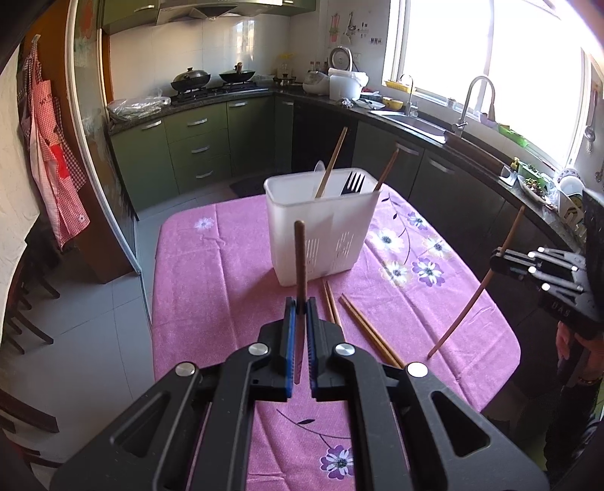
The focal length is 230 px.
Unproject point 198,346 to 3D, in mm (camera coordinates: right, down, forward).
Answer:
(-140, 136, 279)

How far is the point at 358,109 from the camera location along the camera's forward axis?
1.07 metres

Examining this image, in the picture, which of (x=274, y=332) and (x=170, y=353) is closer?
(x=274, y=332)

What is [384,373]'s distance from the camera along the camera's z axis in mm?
72

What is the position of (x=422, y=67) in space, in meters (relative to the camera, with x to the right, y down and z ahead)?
(0.876, -1.279, 1.098)

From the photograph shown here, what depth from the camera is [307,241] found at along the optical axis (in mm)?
298

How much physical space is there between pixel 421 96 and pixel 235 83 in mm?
1468

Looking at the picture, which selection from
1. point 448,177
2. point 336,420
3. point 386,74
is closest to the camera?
point 336,420

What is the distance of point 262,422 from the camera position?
0.22 meters

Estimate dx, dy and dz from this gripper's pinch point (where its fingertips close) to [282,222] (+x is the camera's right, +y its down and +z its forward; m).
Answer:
(-0.019, -0.063, 0.133)

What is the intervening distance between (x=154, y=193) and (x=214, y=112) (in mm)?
768

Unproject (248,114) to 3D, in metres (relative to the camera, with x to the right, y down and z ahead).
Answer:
(-0.392, -1.031, 1.554)

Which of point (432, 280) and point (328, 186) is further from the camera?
point (432, 280)

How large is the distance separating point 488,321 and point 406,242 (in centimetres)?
24.2

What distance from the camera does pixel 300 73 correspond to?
1.77 metres

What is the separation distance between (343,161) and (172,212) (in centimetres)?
133.8

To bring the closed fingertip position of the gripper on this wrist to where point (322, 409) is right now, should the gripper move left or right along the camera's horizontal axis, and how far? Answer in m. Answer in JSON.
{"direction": "right", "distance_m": 0.029}

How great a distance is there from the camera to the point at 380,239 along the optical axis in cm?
44.9

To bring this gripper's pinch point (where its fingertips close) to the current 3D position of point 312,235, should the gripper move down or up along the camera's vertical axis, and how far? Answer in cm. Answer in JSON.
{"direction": "up", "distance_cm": 5.0}

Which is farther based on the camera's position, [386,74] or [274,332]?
[386,74]

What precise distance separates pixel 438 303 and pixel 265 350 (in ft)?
1.22

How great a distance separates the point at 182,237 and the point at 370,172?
40.13 inches

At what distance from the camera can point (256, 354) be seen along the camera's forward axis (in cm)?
7.6

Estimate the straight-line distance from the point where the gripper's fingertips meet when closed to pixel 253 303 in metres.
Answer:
0.22

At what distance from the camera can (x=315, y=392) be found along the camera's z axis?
66 mm

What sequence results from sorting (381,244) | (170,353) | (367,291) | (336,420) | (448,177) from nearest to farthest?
(336,420), (170,353), (367,291), (381,244), (448,177)

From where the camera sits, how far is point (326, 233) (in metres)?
0.30
